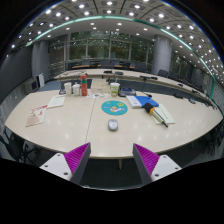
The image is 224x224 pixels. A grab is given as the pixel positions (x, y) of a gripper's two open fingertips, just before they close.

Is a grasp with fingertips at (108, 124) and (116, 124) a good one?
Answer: No

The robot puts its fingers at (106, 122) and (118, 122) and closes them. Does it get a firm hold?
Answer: Yes

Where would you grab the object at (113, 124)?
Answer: [[106, 125], [119, 126]]

